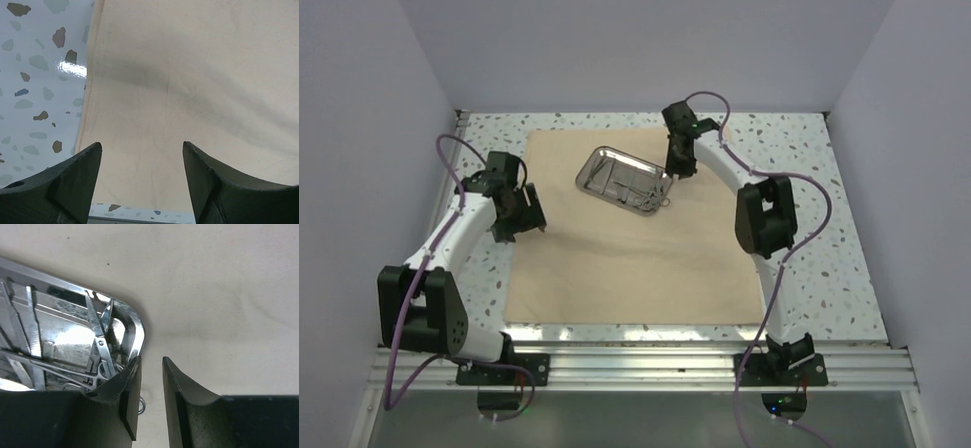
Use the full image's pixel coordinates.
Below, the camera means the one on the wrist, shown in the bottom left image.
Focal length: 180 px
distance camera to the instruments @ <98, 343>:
17.5 cm
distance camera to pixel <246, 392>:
19.2 cm
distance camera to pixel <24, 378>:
20.1 cm
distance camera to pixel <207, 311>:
16.1 cm
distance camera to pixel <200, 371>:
18.6 cm
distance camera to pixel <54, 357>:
18.9 cm
